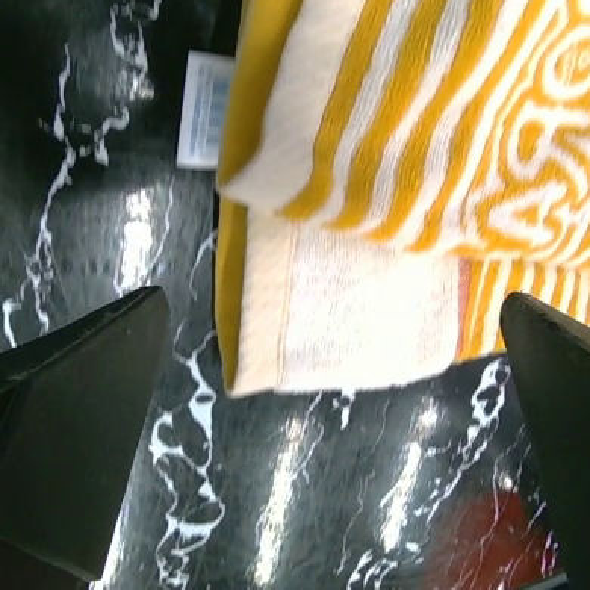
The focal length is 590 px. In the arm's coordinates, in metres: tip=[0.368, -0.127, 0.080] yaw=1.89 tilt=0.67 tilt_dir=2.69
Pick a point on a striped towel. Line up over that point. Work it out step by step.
Striped towel: at (531, 79)
Where the gripper would land: (260, 237)
Gap right in the image ≈ 0.099 m
Gap up in the image ≈ 0.045 m
Image right, in the arm's axes = (cos(yaw), sin(yaw)) = (cos(1.89), sin(1.89)) = (-0.314, 0.949)
Image up, in the arm's axes = (-sin(yaw), cos(yaw)) = (-0.949, -0.314)
Move = gap right × image right + gap up × image up = 0.099 × (-0.314, 0.949) + 0.045 × (-0.949, -0.314) = (-0.074, 0.080) m
Goal = tip + move = (0.368, -0.127) + (-0.074, 0.080) = (0.294, -0.047) m
Distance to move = √((-0.074)² + 0.080²) = 0.109 m
Lined up before the move (within 0.02 m)? 0.109 ≥ 0.02, so no
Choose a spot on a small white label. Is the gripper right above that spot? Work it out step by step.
Small white label: at (209, 74)
Where the gripper would land: (260, 237)
Gap right in the image ≈ -0.007 m
Gap up in the image ≈ 0.049 m
Image right, in the arm's axes = (cos(yaw), sin(yaw)) = (cos(1.89), sin(1.89)) = (-0.314, 0.949)
Image up, in the arm's axes = (-sin(yaw), cos(yaw)) = (-0.949, -0.314)
Move = gap right × image right + gap up × image up = -0.007 × (-0.314, 0.949) + 0.049 × (-0.949, -0.314) = (-0.044, -0.022) m
Goal = tip + move = (0.368, -0.127) + (-0.044, -0.022) = (0.324, -0.149) m
Distance to move = √((-0.044)² + (-0.022)²) = 0.049 m
Lined up (within 0.02 m)? 0.049 ≥ 0.02, so no
